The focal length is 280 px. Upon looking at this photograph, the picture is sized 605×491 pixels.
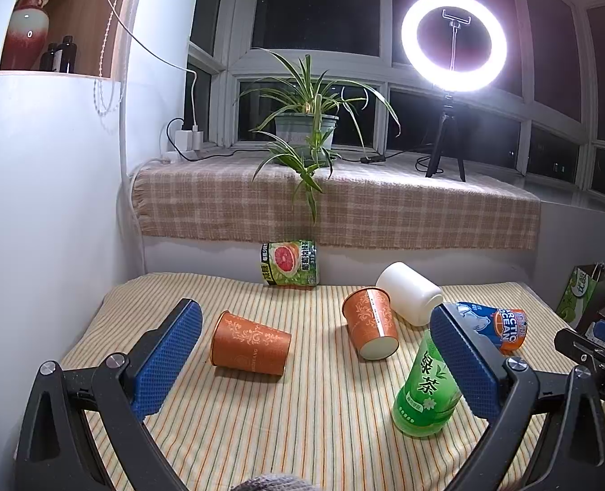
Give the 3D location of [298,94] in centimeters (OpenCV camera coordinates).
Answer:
(-1.1, -33.6, 55.0)

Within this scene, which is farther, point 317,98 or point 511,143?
point 511,143

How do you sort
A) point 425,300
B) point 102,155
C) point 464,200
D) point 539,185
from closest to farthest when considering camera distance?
point 425,300 → point 102,155 → point 464,200 → point 539,185

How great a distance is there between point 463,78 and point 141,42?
2.402 feet

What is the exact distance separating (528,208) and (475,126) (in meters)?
0.92

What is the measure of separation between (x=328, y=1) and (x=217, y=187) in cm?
112.8

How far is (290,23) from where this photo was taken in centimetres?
95.5

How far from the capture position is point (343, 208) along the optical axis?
1.642 feet

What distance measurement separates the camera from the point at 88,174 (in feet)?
1.22

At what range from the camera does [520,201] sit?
481 mm

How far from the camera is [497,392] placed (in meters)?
0.06

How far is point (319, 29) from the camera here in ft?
3.16

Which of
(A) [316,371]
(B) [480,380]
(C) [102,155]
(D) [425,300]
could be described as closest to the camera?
(B) [480,380]

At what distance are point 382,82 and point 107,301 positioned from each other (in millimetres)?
1258

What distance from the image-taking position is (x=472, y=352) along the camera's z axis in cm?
7.1

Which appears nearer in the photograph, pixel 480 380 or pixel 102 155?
pixel 480 380

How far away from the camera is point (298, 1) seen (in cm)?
90.5

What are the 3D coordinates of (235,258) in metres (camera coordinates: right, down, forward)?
(-0.134, 0.027, 0.545)

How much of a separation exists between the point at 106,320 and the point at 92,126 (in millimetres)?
335

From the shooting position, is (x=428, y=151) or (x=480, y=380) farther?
(x=428, y=151)

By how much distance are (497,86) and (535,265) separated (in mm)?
1111

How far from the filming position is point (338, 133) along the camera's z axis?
3.897 feet

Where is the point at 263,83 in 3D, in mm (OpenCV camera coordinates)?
(-184, -729, 1089)
